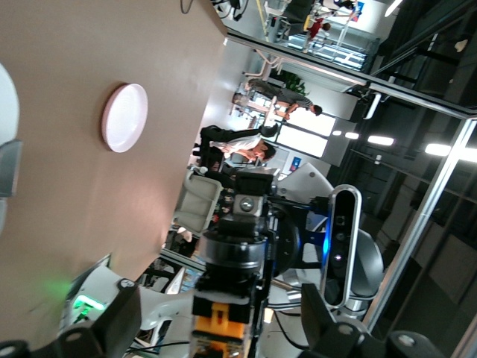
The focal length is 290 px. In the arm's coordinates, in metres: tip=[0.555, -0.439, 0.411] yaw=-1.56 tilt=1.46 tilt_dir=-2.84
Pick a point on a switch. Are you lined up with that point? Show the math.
Switch: pixel (226, 317)
Spot straight below the gripper: (222, 291)
Gap right in the picture ~ -0.008 m
Gap up in the picture ~ 0.021 m, ignoring height (the point only appears below the landing spot because of the viewpoint)
Picture right, in the arm's axes = (cos(yaw), sin(yaw)) = (cos(-1.56), sin(-1.56)) = (0.011, -1.000)
Picture up, in the arm's axes = (-sin(yaw), cos(yaw)) = (1.000, 0.011)
Move = gap right * picture right + gap up * picture up = -0.008 * (0.011, -1.000) + 0.021 * (1.000, 0.011) = (0.021, 0.008) m
New position = tip + move = (0.555, -0.439) + (0.021, 0.008) = (0.576, -0.431) m
Length of the move = sqrt(0.021**2 + 0.008**2) = 0.022 m
Lined up (within 0.02 m)? 0.022 >= 0.02, so no
